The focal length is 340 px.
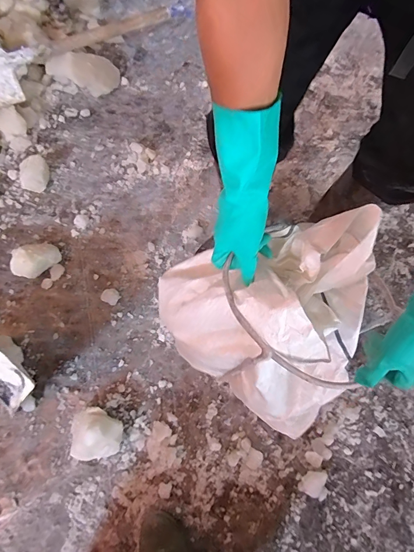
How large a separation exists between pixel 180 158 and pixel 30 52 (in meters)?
0.541

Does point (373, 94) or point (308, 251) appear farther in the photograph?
point (373, 94)

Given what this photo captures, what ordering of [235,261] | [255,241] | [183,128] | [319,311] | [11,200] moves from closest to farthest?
1. [255,241]
2. [235,261]
3. [319,311]
4. [11,200]
5. [183,128]

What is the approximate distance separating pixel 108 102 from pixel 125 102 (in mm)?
55

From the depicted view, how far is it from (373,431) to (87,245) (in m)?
0.894

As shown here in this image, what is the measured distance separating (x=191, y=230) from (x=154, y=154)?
292 mm

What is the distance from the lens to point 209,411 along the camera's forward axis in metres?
0.853

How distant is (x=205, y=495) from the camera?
2.576 ft

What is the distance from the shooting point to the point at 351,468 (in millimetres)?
811

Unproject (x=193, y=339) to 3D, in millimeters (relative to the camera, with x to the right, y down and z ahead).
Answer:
(-24, 114, 612)

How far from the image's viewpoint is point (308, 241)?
52.4 cm

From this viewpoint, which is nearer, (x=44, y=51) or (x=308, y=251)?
(x=308, y=251)

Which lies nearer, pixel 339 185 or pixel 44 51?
pixel 339 185

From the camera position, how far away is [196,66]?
49.49 inches

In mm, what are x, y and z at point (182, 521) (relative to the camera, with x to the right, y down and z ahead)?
(-53, 540, 759)

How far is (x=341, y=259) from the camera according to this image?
1.708 feet

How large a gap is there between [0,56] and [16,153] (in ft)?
0.907

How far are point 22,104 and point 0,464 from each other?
104.5 centimetres

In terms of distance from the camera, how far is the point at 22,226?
3.348ft

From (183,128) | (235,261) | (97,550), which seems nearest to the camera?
(235,261)

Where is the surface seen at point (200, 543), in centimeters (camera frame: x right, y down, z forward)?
(-1.3, 58.1, 74.8)

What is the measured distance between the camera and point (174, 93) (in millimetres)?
1215

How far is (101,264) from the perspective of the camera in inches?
38.24
